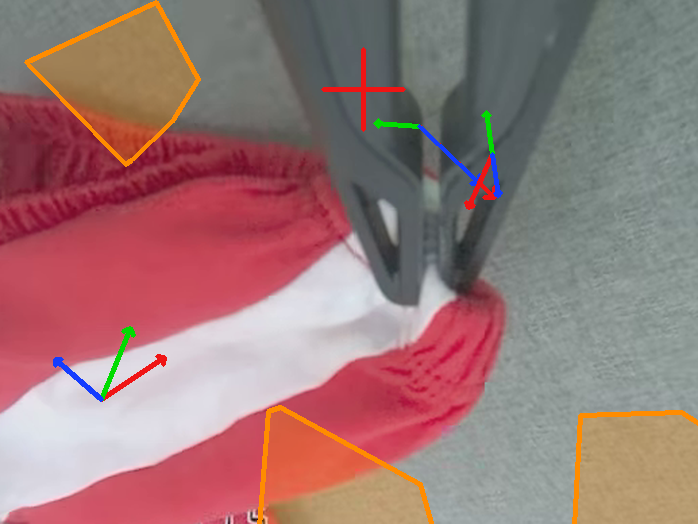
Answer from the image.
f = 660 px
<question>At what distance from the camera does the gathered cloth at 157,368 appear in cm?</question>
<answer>17.4cm</answer>
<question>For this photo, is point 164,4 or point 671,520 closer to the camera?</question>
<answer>Point 164,4</answer>
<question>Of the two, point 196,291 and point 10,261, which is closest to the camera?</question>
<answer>Point 196,291</answer>
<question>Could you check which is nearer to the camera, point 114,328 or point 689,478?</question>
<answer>Point 114,328</answer>
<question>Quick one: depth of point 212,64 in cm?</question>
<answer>18.5cm</answer>
